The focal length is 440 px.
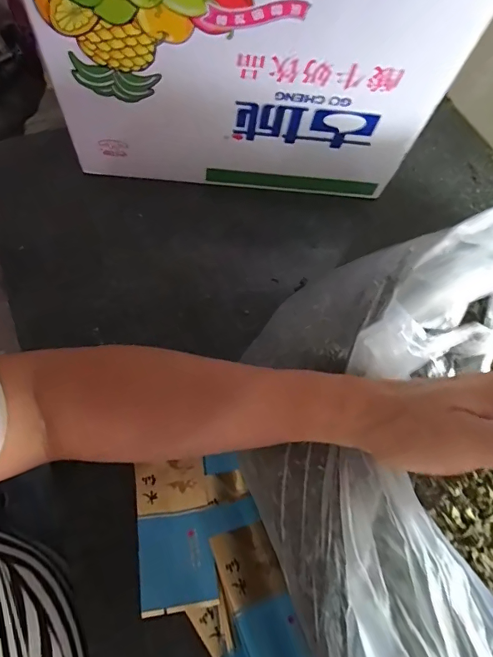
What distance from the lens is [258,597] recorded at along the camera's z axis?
1.069 ft

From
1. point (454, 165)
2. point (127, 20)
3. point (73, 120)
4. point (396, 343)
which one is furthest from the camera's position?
point (454, 165)

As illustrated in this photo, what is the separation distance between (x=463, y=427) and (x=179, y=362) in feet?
0.555

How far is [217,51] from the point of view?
1.086 feet

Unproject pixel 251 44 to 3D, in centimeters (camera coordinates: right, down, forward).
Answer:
(0.4, -22.8, 32.6)

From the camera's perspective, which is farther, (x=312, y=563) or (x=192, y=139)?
(x=192, y=139)

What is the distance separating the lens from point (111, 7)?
294 millimetres

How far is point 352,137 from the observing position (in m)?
0.419

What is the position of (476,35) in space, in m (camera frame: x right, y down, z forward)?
(0.172, -0.222, 0.317)

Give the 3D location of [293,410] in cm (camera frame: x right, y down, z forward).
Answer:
(2.7, 4.7, 27.2)

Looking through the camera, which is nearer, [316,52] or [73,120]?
[316,52]

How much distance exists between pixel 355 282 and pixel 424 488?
142 millimetres

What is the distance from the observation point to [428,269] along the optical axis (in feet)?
0.917

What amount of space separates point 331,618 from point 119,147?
43.1 cm

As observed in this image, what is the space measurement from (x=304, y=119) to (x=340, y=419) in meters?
0.285

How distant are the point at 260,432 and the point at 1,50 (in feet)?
4.697

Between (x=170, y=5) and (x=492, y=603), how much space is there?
0.407 m

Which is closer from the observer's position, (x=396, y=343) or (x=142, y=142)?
(x=396, y=343)

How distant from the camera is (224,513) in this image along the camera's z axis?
1.173 ft

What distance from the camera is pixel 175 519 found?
0.347 metres

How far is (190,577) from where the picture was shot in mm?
328

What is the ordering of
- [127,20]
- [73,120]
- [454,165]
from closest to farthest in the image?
1. [127,20]
2. [73,120]
3. [454,165]

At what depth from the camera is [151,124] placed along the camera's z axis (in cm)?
40.6
